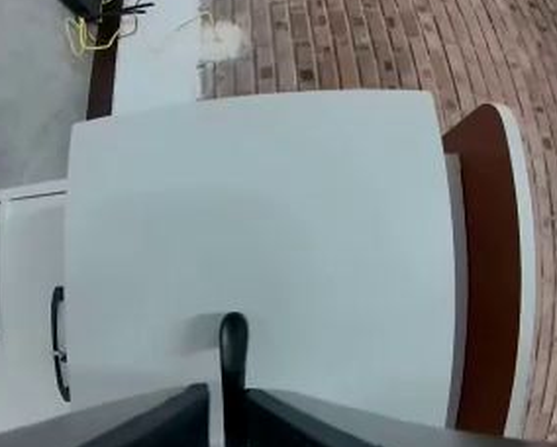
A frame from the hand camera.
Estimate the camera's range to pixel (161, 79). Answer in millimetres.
817 millimetres
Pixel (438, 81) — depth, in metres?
0.824 metres
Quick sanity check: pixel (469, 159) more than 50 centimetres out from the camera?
no
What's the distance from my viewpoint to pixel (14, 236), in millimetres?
240 millimetres
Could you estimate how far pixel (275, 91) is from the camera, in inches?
32.6 inches
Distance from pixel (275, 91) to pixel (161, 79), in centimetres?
34.7 centimetres
